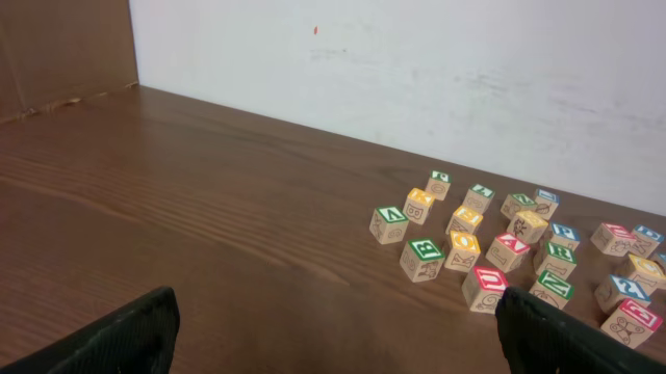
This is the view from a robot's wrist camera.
remaining TCP advance to the cube at x=484, y=285? Tell me briefly.
Approx. 167 millimetres.
Is the separation between the pale block at x=507, y=250 and the tool tip below 160 millimetres? Return a boolean.
False
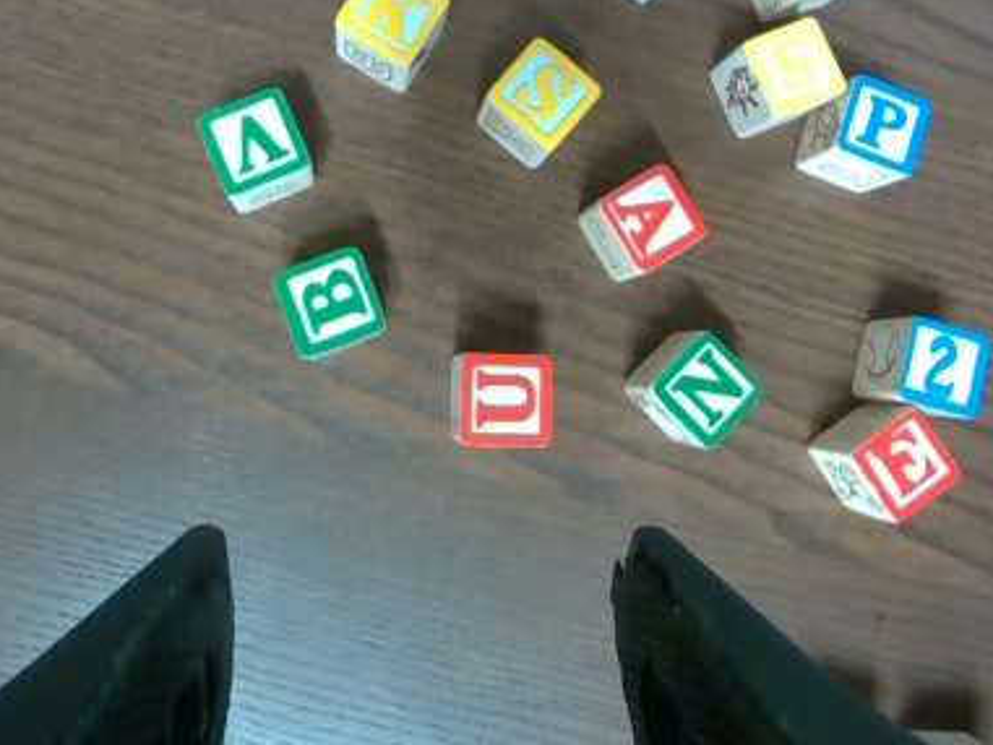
remaining TCP advance to the yellow block at x=548, y=92? Tell me briefly.
Approx. 220 millimetres.
Is the separation between the cube at x=392, y=19 and the tool tip below 130 millimetres? Return a boolean.
False
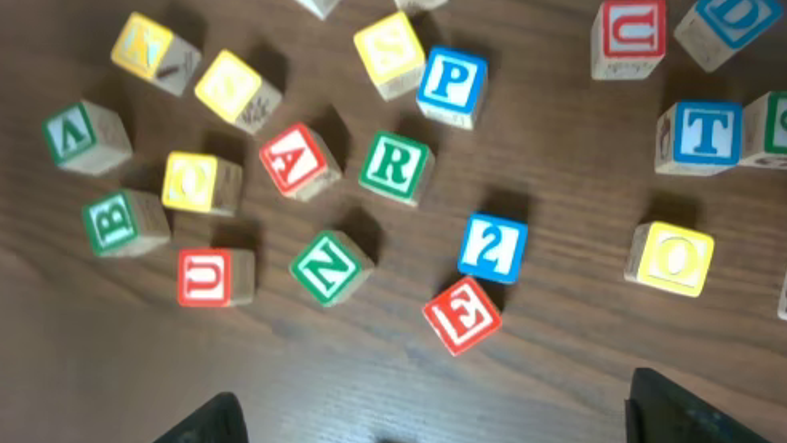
remaining TCP advance to the yellow block at x=387, y=45? Tell me briefly.
Approx. 217 millimetres.
Is the separation between the cube at x=736, y=11 and the tool tip below 100 millimetres? Return a boolean.
False
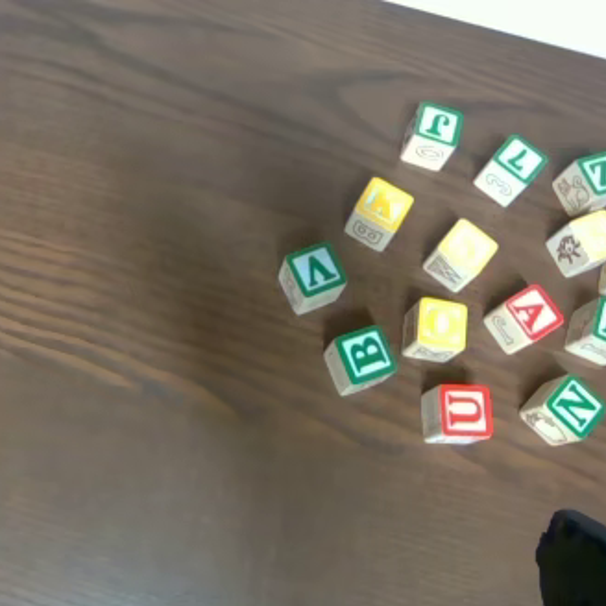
remaining TCP advance to the pale block at x=588, y=241? Tell me briefly.
Approx. 306 millimetres.
Is the separation between the cube at x=460, y=255 and the tool tip below 430 millimetres? Return a boolean.
True
